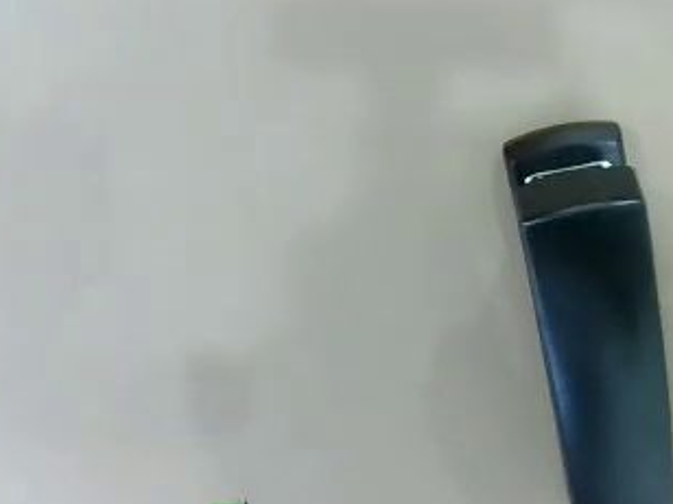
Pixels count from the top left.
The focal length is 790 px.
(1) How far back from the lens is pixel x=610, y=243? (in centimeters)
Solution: 15.8 centimeters
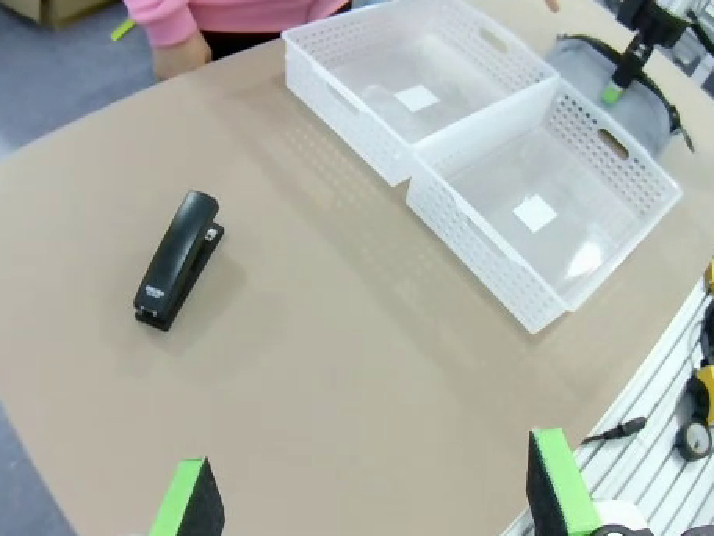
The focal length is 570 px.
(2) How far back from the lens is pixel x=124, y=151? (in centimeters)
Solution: 56.2 centimeters
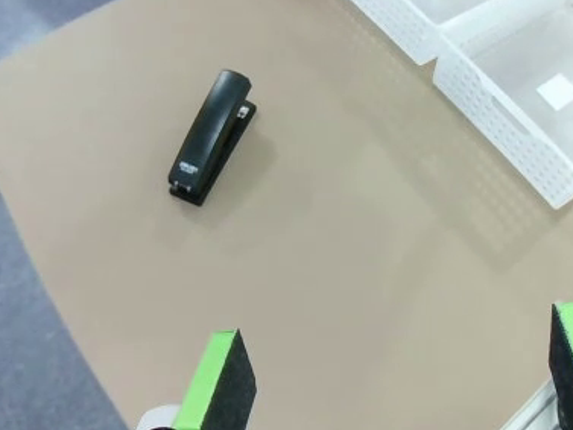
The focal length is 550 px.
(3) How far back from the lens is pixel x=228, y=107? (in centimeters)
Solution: 47.3 centimeters
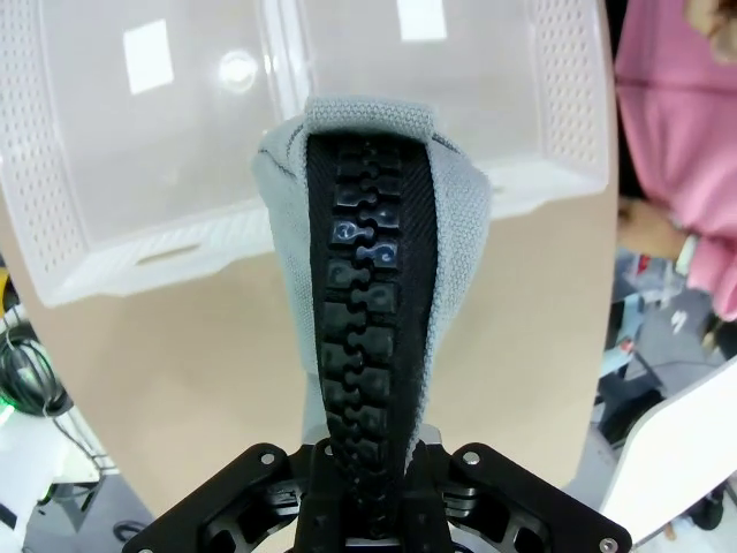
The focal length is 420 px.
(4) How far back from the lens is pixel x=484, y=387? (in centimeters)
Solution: 42.8 centimeters
